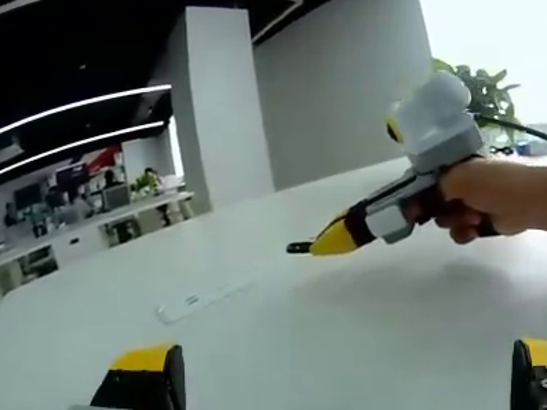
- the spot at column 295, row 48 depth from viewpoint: 301 centimetres
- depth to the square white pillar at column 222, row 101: 256 centimetres
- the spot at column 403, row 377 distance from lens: 14 centimetres
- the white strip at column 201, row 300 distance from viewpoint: 32 centimetres
